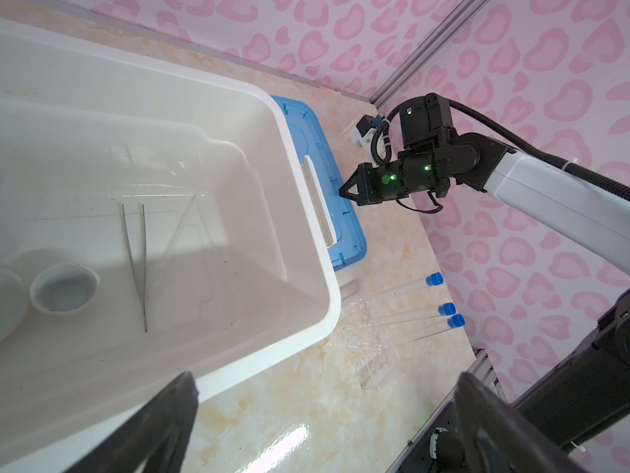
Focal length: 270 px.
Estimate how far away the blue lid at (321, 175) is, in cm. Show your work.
Actual span ≈ 33.5 cm
Opposite edges: (295, 100), (353, 263)
Span in the image = √((353 − 295)² + (263 − 100)²) = 173 px
Depth = focal length × actual span / span in the image = 270 × 33.5 / 173 = 52.3 cm
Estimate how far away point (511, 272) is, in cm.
63.5
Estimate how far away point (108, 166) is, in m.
0.271
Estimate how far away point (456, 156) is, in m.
0.342
